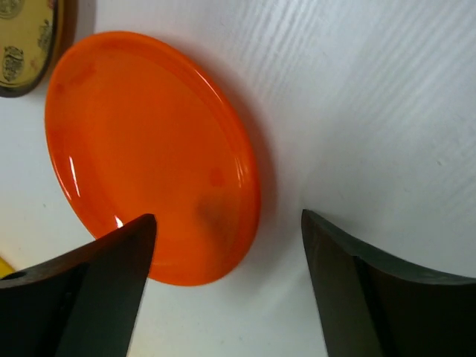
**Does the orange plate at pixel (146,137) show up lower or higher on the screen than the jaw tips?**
higher

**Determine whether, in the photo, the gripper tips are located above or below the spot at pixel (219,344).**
above

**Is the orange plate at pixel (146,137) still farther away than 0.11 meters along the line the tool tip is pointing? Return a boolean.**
false

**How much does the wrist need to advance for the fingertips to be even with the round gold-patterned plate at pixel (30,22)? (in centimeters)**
about 10.2 centimeters

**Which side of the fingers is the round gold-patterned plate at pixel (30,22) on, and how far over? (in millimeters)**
left: 118 millimeters

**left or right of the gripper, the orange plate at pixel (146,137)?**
left

